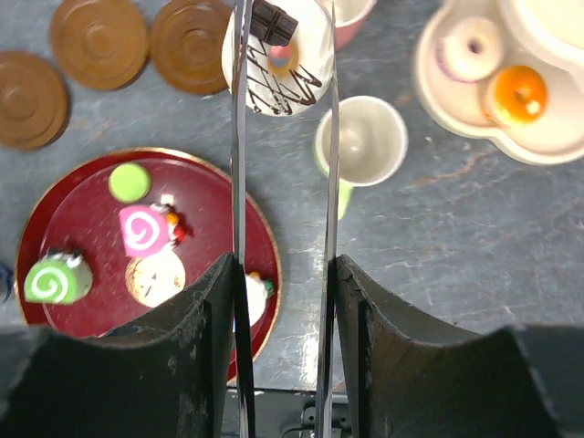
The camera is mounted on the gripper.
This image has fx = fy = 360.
Depth-wise, which is further back, point (553, 368) or point (165, 288)?
It would be point (165, 288).
Need depth of point (129, 31) from the camera. No need to be exact.
About 40 cm.
Point (115, 180): less than 90 cm from camera? Write 1 for yes and 0 for no.
1
